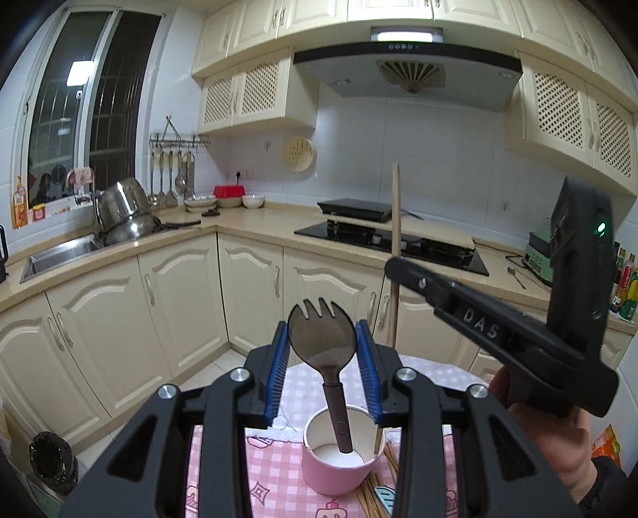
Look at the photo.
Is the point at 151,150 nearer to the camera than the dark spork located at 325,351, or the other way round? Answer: dark spork located at 325,351
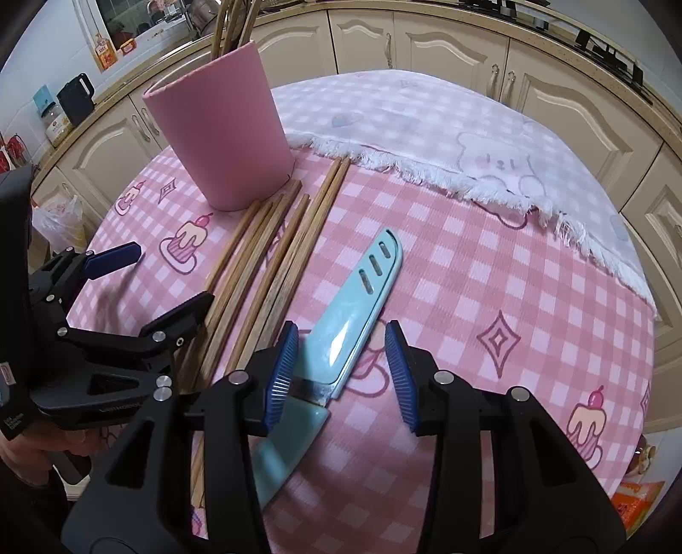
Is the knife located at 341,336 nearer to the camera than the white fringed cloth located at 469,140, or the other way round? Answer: knife
